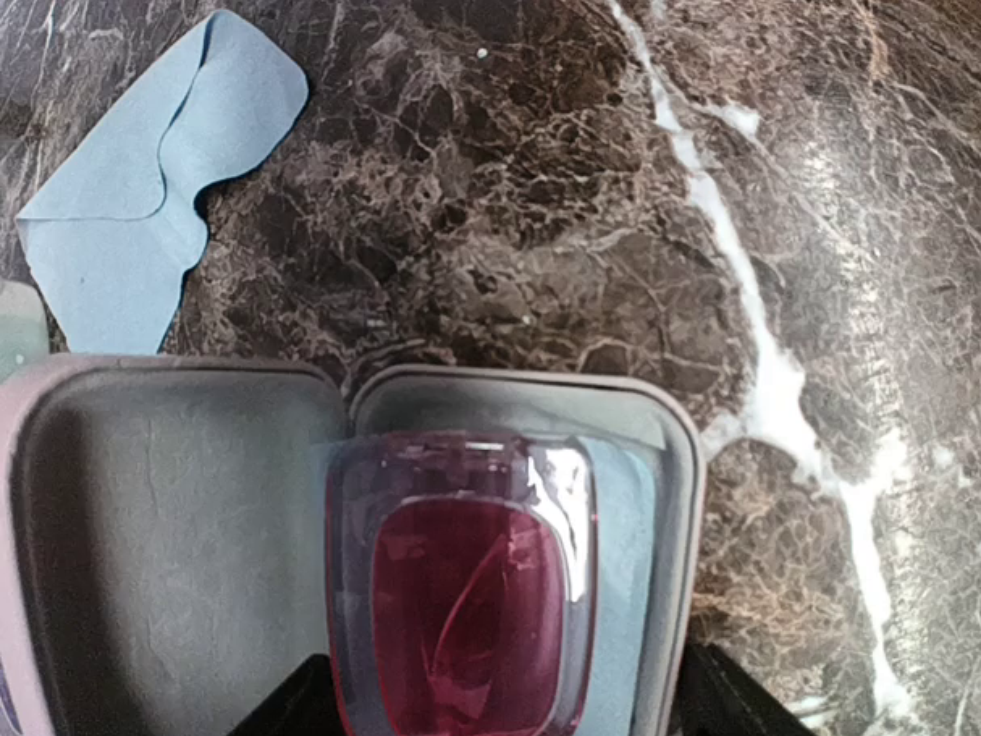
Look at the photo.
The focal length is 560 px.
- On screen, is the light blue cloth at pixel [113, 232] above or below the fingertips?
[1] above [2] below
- 1
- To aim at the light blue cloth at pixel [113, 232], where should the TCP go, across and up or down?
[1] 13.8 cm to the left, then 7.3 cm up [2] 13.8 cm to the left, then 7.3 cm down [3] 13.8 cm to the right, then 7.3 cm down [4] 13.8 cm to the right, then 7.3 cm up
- 1
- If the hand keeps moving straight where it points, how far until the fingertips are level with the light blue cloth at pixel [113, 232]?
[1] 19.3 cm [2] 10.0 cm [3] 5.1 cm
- 2
